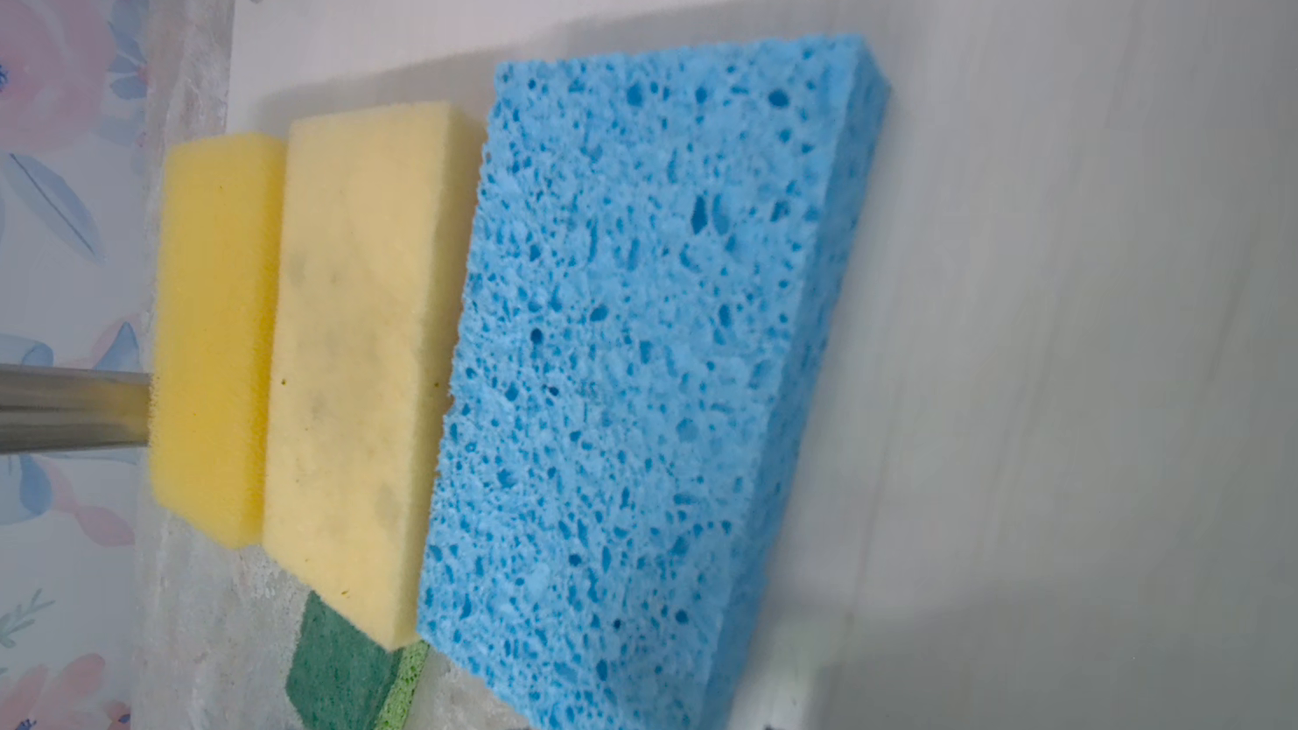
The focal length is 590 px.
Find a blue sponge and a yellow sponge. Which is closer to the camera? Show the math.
Blue sponge: pixel (675, 169), depth ≈ 9.8 cm
Yellow sponge: pixel (220, 238), depth ≈ 17.5 cm
Comparison: 9.8 < 17.5
Closer to the camera: blue sponge
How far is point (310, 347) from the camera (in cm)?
15.6
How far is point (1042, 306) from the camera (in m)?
0.082
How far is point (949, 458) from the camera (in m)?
0.089
